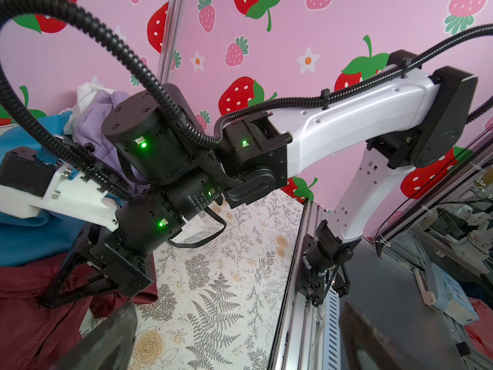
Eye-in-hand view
Prompt: Identify whether the maroon cloth seen at 8,333 is left or right of the gripper in the image. Answer in a sentence.
Response: I'm going with left.

Prompt: Identify whether the blue cloth seen at 14,249 is left or right of the gripper in the image. Answer in a sentence.
Response: I'm going with left.

Prompt: Work out how far the blue cloth seen at 14,249 is from the camera's viewpoint. Tell me briefly.
Response: Looks like 274 mm.

Prompt: With 100 mm more along my pointing direction, would I still be short of the maroon cloth seen at 8,333? True or false?
Response: False

